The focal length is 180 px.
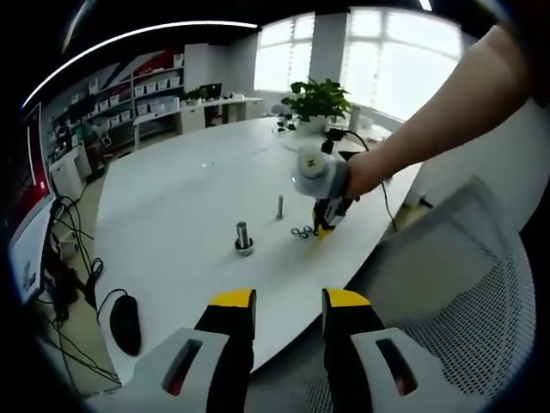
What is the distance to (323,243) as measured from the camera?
14.46 inches

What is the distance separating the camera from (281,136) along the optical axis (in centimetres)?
93.2

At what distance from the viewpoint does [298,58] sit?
250.3 centimetres

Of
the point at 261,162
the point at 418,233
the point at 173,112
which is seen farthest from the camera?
the point at 173,112

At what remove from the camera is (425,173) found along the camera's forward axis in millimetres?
1732

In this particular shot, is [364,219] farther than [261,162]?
No

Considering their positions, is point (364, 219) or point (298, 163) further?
point (364, 219)

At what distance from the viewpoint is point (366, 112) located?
2.117 metres

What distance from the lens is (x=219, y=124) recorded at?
3641mm

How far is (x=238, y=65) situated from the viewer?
3559 mm

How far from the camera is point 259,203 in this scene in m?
0.453

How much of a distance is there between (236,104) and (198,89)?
0.844m

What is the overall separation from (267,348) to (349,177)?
10.92 inches

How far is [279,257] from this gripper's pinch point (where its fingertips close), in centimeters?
21.2

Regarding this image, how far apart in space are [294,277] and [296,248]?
0.067 m

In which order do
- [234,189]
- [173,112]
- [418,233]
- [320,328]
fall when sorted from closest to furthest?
[320,328]
[418,233]
[234,189]
[173,112]

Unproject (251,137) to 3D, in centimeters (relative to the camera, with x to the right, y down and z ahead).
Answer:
(-18.4, -38.0, 89.6)

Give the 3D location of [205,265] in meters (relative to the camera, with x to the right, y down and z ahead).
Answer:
(-0.148, 0.103, 0.300)

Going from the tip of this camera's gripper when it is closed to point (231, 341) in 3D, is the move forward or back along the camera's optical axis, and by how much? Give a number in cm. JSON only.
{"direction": "back", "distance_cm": 6.7}

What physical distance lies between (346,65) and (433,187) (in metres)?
2.102

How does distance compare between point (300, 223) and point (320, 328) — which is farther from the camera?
point (300, 223)

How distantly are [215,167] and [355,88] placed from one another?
8.297ft

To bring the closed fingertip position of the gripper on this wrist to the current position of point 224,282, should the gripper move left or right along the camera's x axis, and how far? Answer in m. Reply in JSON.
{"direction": "left", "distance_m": 0.102}

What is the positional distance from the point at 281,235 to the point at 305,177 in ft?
0.565

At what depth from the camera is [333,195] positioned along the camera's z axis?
0.268 meters

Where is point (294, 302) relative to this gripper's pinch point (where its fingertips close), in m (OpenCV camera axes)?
(0.016, 0.098, 0.139)

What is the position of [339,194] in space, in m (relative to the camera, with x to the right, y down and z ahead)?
(0.083, -0.024, 0.271)
